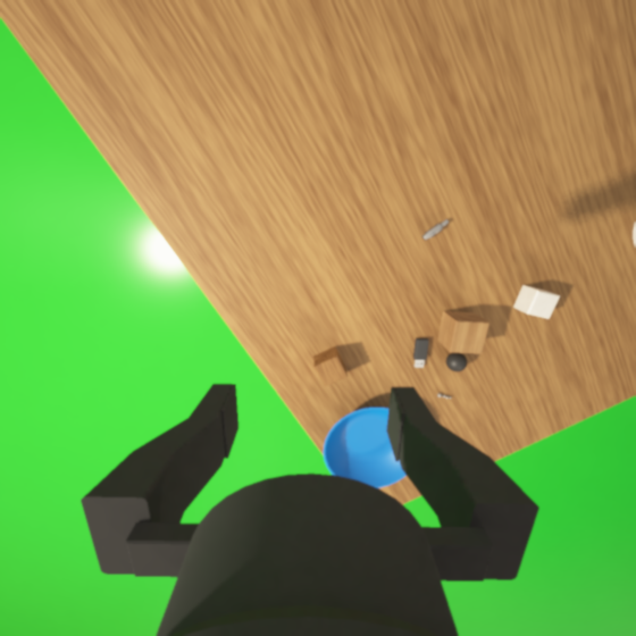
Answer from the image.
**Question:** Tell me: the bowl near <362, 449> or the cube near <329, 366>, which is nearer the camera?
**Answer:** The cube

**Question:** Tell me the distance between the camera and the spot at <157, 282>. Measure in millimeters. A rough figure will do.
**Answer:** 1284 millimetres

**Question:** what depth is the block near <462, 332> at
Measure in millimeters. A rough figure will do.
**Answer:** 400 millimetres

